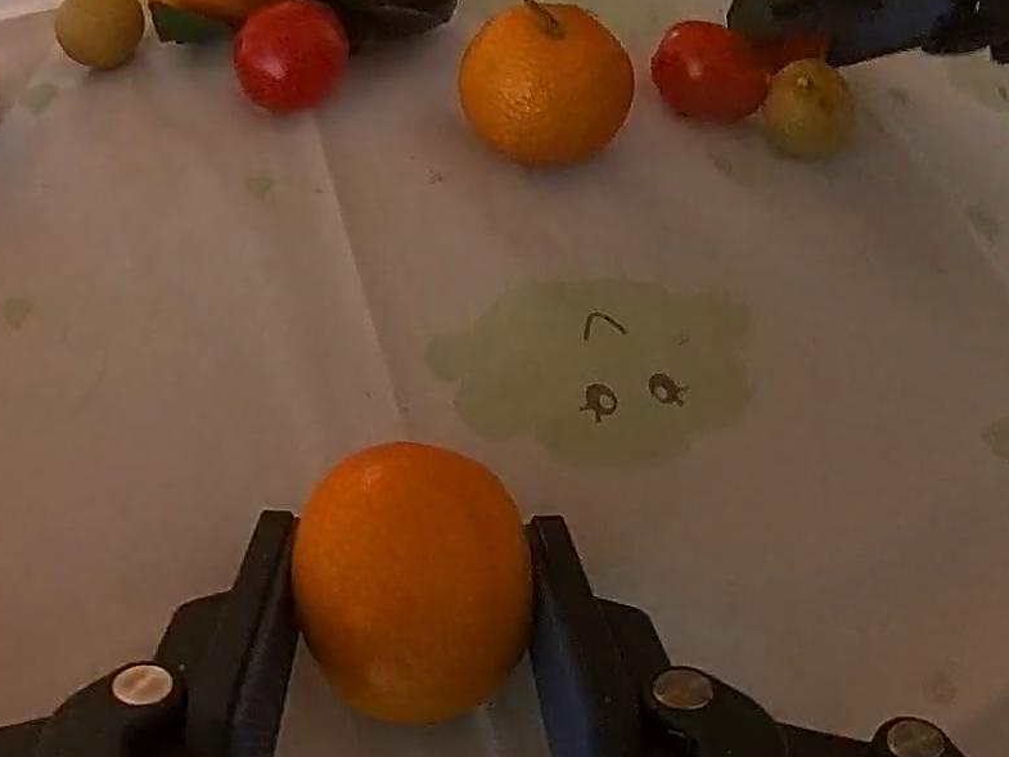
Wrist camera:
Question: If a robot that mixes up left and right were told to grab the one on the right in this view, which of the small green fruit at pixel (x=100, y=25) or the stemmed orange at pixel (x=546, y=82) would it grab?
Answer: the small green fruit

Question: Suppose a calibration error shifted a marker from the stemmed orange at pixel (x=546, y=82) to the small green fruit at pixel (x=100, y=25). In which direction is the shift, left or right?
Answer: left

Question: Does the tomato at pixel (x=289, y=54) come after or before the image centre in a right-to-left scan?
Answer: after

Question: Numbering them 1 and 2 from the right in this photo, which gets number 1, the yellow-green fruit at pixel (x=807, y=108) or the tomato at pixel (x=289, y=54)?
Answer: the yellow-green fruit

